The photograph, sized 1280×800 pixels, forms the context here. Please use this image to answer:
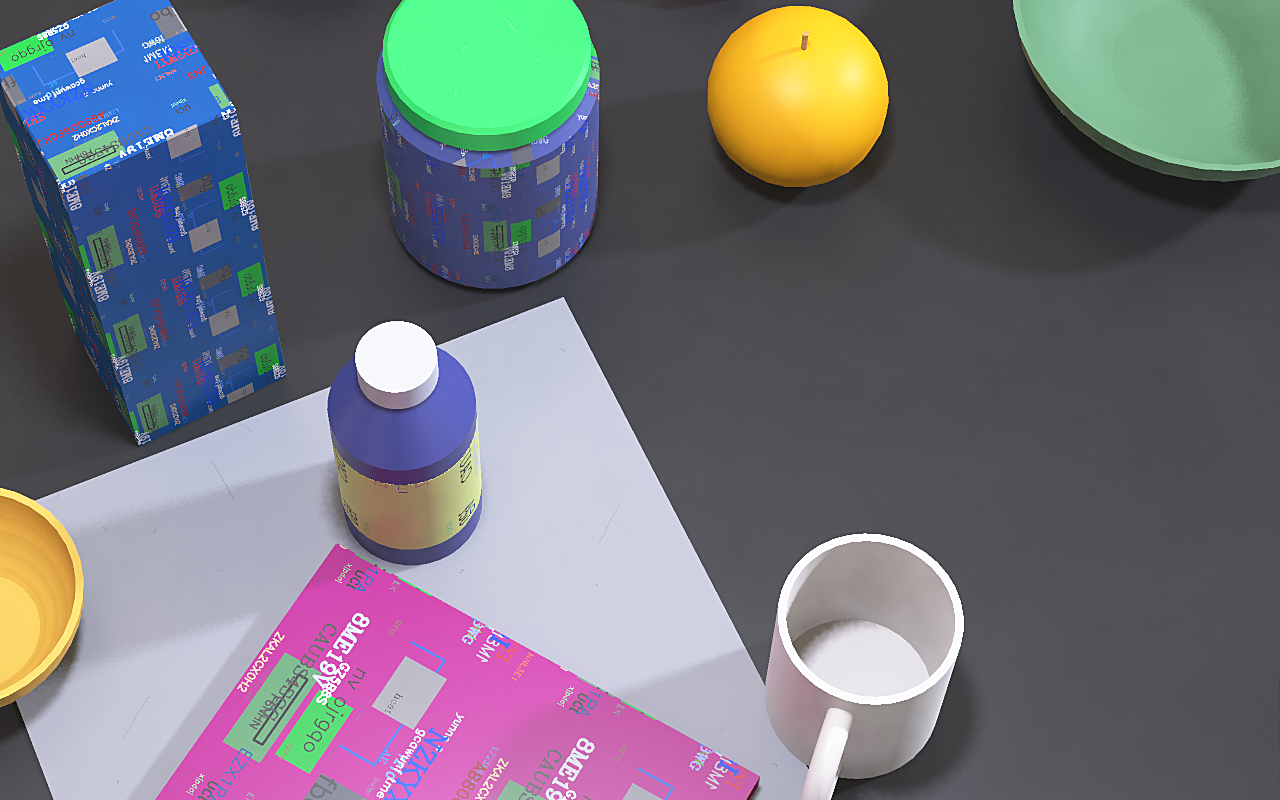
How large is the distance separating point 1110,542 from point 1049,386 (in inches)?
2.94

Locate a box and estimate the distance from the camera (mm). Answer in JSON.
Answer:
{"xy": [145, 211], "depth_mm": 981}

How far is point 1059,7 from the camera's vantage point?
121.2 centimetres

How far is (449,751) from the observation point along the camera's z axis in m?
1.043

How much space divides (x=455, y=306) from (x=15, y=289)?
18.6cm

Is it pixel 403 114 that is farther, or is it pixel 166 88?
pixel 403 114

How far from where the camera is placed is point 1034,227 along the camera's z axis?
1176 mm

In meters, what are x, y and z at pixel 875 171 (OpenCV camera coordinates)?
(0.103, -0.100, 1.188)

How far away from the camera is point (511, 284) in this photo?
3.763 ft

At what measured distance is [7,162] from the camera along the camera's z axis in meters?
1.180

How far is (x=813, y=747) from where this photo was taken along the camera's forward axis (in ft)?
3.402

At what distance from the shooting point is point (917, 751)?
3.463 ft

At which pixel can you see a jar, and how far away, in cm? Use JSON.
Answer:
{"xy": [490, 136], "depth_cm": 105.4}

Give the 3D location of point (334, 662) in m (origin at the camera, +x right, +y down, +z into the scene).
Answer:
(-0.119, 0.102, 1.060)

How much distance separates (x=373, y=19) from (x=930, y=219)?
26.6cm

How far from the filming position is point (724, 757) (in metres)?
1.046

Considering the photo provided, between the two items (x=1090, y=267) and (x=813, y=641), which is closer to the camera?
(x=813, y=641)

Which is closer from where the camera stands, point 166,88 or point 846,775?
point 166,88

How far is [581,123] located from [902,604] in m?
0.228
